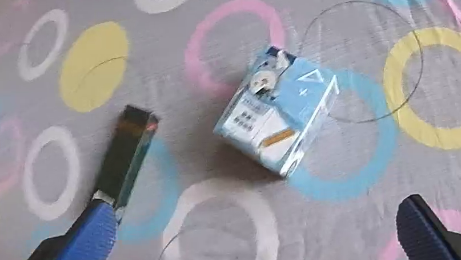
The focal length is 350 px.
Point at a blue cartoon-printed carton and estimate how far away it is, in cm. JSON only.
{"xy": [280, 106], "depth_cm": 25.2}
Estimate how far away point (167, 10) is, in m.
0.36
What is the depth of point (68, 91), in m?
0.37
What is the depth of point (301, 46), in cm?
30.6
